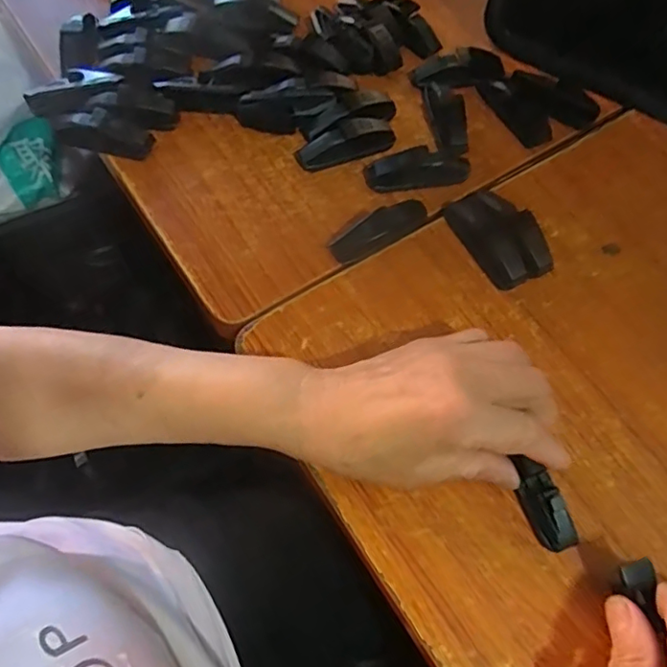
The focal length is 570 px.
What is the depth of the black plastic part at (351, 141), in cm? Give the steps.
Edges: (294, 156), (392, 128)
True size ≈ 7.5 cm
Size in the image = √((392 - 294)² + (156 - 128)²) = 102 px
Distance = focal length × true size / size in the image = 570 × 7.5 / 102 = 41.9 cm
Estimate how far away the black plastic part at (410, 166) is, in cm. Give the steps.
Edges: (363, 173), (469, 162)
True size ≈ 7.8 cm
Size in the image = √((469 - 363)² + (173 - 162)²) = 107 px
Distance = focal length × true size / size in the image = 570 × 7.8 / 107 = 41.6 cm
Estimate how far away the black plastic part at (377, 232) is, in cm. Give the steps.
Edges: (331, 253), (424, 205)
True size ≈ 7.2 cm
Size in the image = √((424 - 331)² + (253 - 205)²) = 105 px
Distance = focal length × true size / size in the image = 570 × 7.2 / 105 = 39.1 cm
